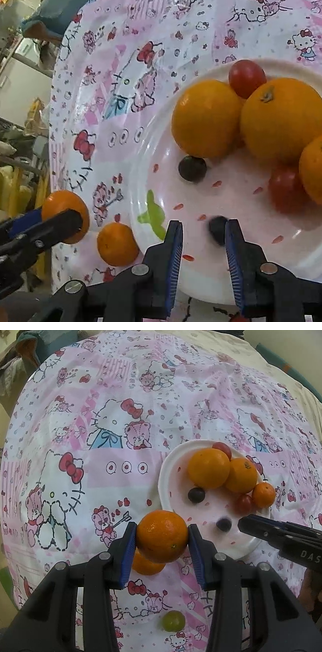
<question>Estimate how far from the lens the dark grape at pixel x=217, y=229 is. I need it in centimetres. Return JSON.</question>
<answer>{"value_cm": 15.9}</answer>
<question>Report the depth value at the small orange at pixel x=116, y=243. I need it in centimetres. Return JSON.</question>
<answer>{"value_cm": 20.0}</answer>
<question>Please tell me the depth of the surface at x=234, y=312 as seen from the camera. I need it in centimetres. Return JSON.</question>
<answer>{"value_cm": 13.0}</answer>
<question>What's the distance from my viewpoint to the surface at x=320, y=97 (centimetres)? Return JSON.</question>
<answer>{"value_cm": 11.4}</answer>
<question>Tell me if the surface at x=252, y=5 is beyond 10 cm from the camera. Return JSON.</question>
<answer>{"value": true}</answer>
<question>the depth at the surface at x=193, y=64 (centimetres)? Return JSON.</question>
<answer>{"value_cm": 22.8}</answer>
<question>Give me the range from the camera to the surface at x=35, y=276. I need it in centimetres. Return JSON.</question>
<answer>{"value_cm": 121.9}</answer>
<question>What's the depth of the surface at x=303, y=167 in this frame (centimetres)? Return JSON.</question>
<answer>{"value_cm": 10.2}</answer>
